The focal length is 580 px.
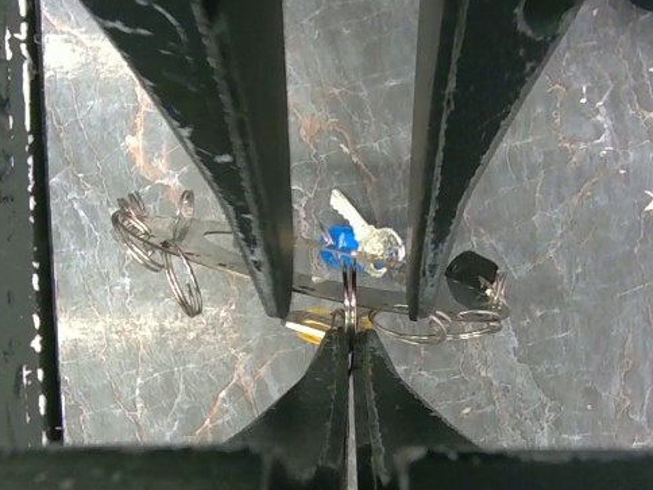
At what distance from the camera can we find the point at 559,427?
0.330 metres

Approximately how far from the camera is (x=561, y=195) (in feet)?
1.053

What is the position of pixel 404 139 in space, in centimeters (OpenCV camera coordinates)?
(4.2, -5.6, 31.5)

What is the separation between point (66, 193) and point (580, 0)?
11.41 inches

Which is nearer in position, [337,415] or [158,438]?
[337,415]

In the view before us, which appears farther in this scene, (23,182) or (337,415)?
(23,182)

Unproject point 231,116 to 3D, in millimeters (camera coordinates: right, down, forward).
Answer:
(-15, -20, 94)

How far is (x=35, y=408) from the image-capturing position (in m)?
0.318

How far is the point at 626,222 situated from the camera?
32.3 centimetres

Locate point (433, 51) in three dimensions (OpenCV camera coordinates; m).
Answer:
(0.016, -0.029, 0.089)

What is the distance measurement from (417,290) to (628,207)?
248 millimetres

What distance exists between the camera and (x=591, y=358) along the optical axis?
328 mm

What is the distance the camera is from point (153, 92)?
91mm

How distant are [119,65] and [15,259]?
0.115 m

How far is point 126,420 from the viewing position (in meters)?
0.321

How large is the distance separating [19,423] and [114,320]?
0.076 metres

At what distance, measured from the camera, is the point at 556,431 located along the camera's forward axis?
13.00 inches

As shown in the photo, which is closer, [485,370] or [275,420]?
[275,420]

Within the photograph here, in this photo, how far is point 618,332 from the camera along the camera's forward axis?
32.8 cm

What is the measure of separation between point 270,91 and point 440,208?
39 mm

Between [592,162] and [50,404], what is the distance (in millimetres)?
327
